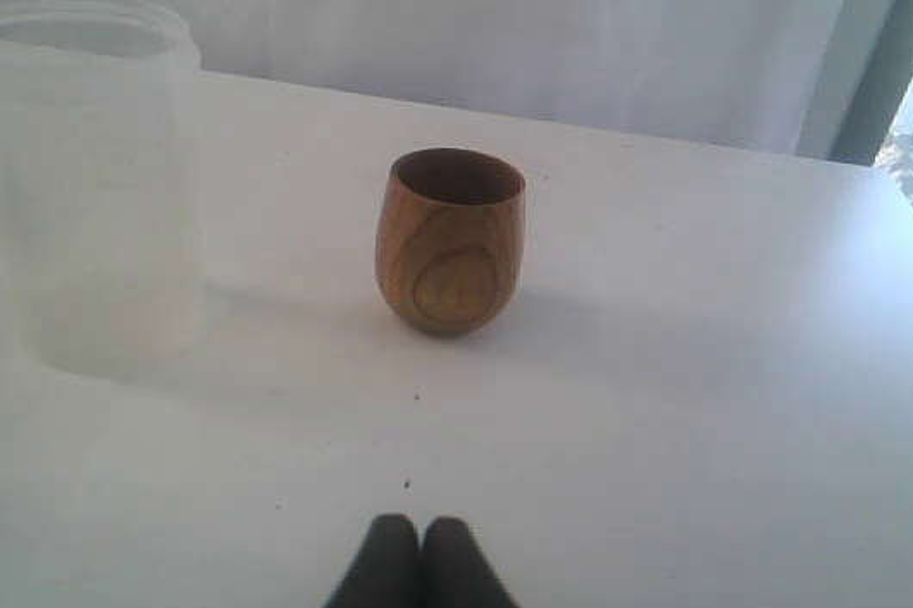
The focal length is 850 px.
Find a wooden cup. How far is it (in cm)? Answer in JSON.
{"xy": [448, 238], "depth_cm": 38.8}
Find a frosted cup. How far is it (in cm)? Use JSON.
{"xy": [78, 181], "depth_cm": 32.8}
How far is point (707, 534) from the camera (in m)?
0.34
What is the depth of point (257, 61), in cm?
75.7
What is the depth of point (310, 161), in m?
0.61
